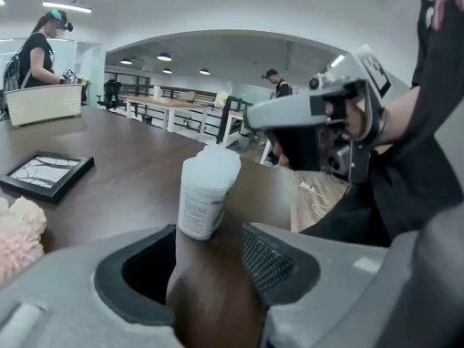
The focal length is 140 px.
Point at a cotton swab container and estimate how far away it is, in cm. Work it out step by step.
Position in the image: (203, 200)
Opposite edges: (180, 182), (225, 198)
Apparent size = √((225 - 180)² + (198 - 182)²) = 48 px
Real size ≈ 3.9 cm
Depth = focal length · real size / apparent size = 140 · 3.9 / 48 = 11.4 cm
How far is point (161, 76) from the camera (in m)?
4.636
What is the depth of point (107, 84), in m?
2.946
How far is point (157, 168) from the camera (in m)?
0.243
